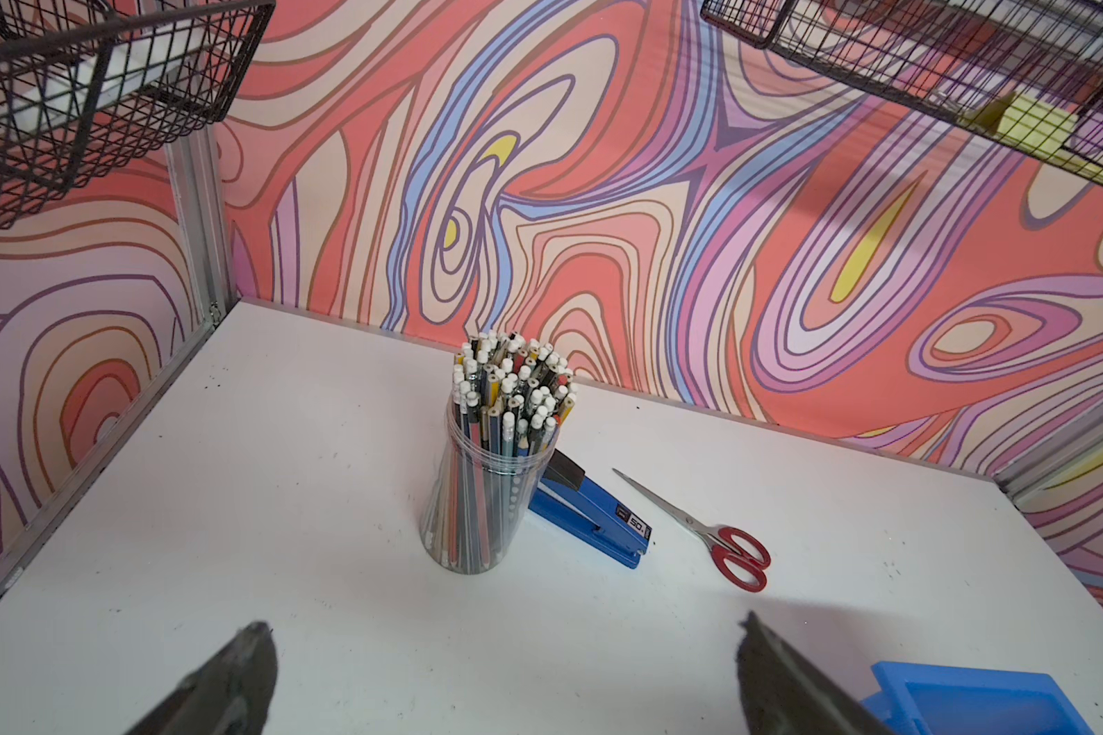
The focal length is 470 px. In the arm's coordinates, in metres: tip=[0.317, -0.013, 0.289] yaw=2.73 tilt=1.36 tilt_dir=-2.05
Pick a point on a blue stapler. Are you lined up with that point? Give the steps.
Blue stapler: pixel (596, 525)
Going straight down, the gripper lands: below the image
Gap right in the image: about 0.170 m
Gap up in the image: about 0.226 m
Image right, in the arm's axes = (cos(yaw), sin(yaw)) = (cos(2.73), sin(2.73)) = (-0.916, 0.400)
Image up, in the arm's axes = (-sin(yaw), cos(yaw)) = (-0.400, -0.916)
Move = gap right * image right + gap up * image up = 0.170 * (-0.916, 0.400) + 0.226 * (-0.400, -0.916) = (-0.246, -0.139) m
Target = tip + move = (0.317, -0.013) + (-0.246, -0.139) = (0.071, -0.152) m
Distance to move = sqrt((-0.246)^2 + (-0.139)^2) = 0.283 m
Lined up (within 0.02 m)? 0.283 >= 0.02, so no
